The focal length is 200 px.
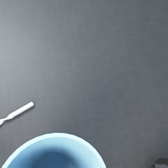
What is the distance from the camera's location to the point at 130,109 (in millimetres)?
295

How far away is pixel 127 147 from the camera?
276 millimetres

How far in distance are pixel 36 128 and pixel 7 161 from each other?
4.44 inches

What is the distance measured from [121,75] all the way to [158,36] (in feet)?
0.367

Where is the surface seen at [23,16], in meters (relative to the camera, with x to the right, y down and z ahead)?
(-0.093, -0.105, 0.314)

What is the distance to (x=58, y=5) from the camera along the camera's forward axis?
33.1 centimetres

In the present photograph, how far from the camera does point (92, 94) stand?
0.293 m

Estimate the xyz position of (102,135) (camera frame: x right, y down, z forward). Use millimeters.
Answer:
(26, 73, 276)

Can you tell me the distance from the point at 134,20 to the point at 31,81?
0.211 m

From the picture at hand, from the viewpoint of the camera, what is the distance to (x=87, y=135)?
0.895 ft

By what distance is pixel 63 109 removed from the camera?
279 mm

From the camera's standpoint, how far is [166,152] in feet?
0.929

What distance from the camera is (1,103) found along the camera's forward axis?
0.881 ft

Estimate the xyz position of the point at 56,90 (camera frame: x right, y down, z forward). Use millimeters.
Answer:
(-39, 10, 286)

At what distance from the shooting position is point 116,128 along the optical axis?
282 mm
